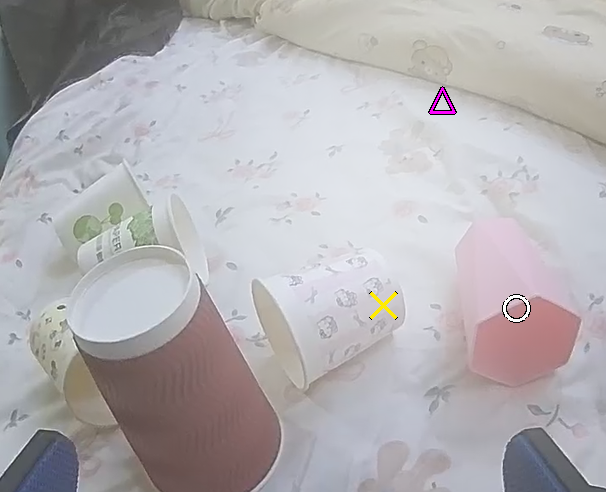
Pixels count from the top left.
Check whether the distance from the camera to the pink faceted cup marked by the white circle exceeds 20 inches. nope
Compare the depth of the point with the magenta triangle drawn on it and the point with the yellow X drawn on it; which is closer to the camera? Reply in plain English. In the comparison between the point with the magenta triangle drawn on it and the point with the yellow X drawn on it, the closer to the camera is the point with the yellow X drawn on it.
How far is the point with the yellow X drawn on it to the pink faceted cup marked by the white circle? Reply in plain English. A string stretched from the point with the yellow X drawn on it to the pink faceted cup marked by the white circle would measure 2.9 inches.
